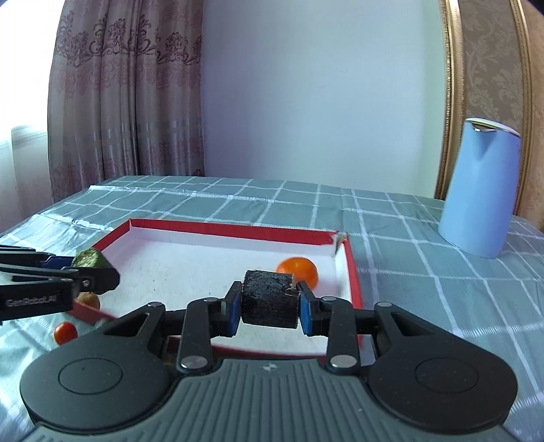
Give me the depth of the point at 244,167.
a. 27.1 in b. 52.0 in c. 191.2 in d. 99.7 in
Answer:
b
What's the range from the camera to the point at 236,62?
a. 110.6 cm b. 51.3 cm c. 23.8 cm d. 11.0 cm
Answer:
a
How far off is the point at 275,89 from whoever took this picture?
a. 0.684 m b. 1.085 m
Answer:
b
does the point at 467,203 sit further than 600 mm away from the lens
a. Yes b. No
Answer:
b
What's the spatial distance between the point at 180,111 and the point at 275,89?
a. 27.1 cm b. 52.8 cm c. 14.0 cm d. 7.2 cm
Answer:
b
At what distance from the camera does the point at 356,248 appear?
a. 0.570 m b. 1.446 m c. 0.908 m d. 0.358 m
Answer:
d
